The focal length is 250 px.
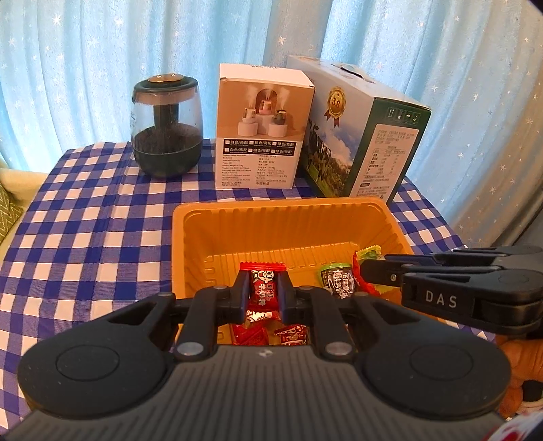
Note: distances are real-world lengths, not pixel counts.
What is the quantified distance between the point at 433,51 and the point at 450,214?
72.4 centimetres

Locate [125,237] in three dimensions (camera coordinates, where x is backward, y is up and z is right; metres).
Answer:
(-0.310, -0.032, -0.191)

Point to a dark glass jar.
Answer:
[166,125]

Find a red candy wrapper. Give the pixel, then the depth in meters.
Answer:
[262, 288], 0.135 meters

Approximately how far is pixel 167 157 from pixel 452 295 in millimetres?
396

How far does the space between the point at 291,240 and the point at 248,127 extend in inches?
6.72

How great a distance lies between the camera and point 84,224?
0.312 m

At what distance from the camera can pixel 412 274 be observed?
12.3 cm

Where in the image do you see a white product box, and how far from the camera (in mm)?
[259, 129], 353 mm

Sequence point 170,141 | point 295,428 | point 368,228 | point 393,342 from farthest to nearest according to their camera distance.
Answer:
1. point 170,141
2. point 368,228
3. point 393,342
4. point 295,428

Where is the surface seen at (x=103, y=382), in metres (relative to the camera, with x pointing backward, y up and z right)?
(-0.040, -0.039, -0.037)

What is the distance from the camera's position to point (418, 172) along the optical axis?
2.434 feet

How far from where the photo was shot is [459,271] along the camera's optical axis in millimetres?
109

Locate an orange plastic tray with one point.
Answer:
(271, 217)

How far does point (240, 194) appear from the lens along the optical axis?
410 millimetres

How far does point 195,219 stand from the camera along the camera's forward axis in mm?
272

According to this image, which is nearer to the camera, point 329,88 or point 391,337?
point 391,337

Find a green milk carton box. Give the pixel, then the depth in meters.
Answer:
(356,135), 0.305 meters

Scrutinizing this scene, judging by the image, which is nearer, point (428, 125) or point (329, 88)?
point (329, 88)

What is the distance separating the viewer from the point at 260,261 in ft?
1.028

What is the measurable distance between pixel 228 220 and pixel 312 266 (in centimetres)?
12.4

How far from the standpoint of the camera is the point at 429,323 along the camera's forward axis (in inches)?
2.47
